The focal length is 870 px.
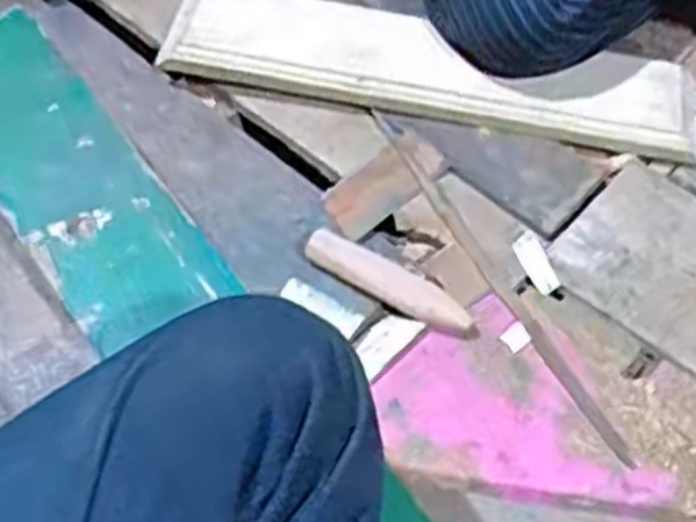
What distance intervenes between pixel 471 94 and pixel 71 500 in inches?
21.57

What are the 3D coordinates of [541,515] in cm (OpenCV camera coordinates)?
(12.3, 16.2, 54.6)

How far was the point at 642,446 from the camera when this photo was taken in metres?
0.658

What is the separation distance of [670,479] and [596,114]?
1.064 ft

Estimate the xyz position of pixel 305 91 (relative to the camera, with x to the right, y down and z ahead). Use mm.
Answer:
(-40, -157, 820)

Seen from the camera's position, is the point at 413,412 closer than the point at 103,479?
No

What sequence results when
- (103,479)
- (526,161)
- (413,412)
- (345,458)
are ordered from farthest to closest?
1. (526,161)
2. (413,412)
3. (345,458)
4. (103,479)

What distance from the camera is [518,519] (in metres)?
0.543

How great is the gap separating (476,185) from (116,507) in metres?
0.487

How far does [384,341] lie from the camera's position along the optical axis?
2.332 ft

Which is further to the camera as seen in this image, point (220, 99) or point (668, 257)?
point (220, 99)

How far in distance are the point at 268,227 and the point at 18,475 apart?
40.6 cm

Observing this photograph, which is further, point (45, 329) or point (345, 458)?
point (45, 329)

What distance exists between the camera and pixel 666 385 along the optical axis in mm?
680

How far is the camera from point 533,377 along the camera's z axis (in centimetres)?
68.3

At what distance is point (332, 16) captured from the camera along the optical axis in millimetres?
819

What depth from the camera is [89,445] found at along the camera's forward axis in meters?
0.367

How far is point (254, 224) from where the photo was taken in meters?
0.755

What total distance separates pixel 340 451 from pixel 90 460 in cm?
10.8

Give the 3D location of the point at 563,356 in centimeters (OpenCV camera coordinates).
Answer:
(17.3, 7.7, 69.2)

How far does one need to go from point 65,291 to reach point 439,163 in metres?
0.351

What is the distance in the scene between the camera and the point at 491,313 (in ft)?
2.333

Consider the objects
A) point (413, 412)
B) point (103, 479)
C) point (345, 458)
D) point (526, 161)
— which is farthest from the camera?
point (526, 161)
